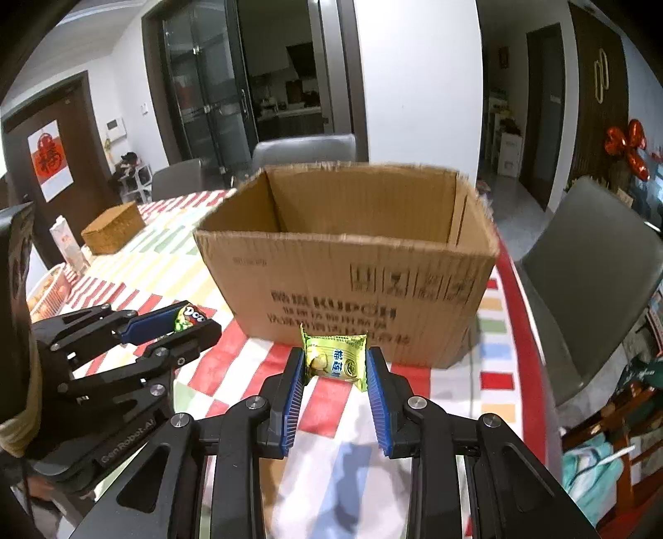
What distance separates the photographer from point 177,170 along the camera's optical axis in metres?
0.78

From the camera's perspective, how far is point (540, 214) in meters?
1.85

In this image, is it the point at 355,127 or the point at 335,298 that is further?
the point at 355,127

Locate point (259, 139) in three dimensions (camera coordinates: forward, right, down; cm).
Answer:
(141.0, -49.3, -94.2)

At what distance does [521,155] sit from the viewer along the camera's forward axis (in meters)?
2.27

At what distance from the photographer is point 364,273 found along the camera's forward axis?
0.16m

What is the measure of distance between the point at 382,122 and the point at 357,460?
133.2 centimetres

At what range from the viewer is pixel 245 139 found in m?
1.42

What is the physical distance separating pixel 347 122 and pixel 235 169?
0.90 metres

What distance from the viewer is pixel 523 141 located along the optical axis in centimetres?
212.4

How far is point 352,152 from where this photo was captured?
661 millimetres

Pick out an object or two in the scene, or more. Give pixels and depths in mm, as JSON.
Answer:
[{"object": "open box", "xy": [348, 265], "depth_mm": 161}, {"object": "yellow-green snack packet", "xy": [337, 362], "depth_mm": 112}]

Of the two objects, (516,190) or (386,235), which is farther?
(516,190)

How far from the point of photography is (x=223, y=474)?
0.145 ft

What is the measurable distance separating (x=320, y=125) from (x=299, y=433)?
11.334 feet

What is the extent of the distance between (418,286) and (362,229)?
6.46 inches

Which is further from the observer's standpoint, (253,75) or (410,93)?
(253,75)

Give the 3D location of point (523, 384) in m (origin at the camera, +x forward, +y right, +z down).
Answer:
(0.197, 0.195, 0.102)
